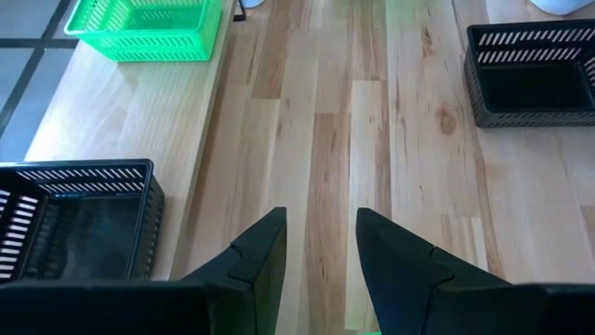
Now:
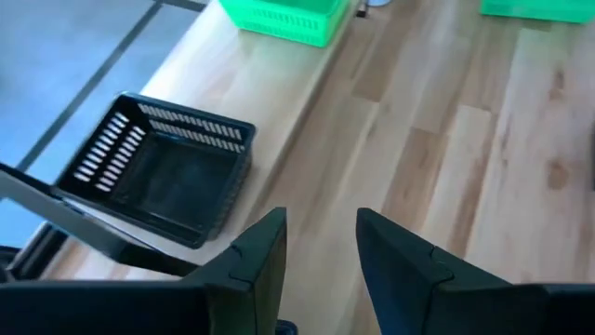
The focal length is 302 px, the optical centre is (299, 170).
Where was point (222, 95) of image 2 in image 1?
[116, 135]
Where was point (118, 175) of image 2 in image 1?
[16, 255]
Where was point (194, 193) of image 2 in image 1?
[114, 244]
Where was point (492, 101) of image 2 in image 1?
[378, 71]
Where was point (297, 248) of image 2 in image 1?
hidden
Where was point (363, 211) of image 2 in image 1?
on the gripper
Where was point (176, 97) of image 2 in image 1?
[64, 151]
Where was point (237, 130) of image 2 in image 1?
[134, 169]
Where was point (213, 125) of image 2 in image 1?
[108, 170]
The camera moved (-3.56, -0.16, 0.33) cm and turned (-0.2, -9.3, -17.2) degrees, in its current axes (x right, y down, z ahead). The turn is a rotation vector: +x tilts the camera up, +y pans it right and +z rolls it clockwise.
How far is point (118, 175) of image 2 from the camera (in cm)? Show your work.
In image 1: (16, 255)
Lens distortion: small
Corrected for the turn = (16, 255) rotated by (0.2, 9.3, 17.2) degrees = (86, 174)
Disparity in x = 86 − 118 = -32 px
Pixels from centre = 86 − 299 = -213 px
Depth = (focal length × move right − pixels from centre × move ahead) / disparity = (302 × (-3.56) − (-213) × 0.33) / (-32) = (-1075.12 − (-70.29)) / (-32) = -1004.83 / (-32) = 31.4 cm
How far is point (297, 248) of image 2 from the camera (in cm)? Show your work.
In image 1: hidden, so can't triangulate
Depth ≈ 31.1 cm
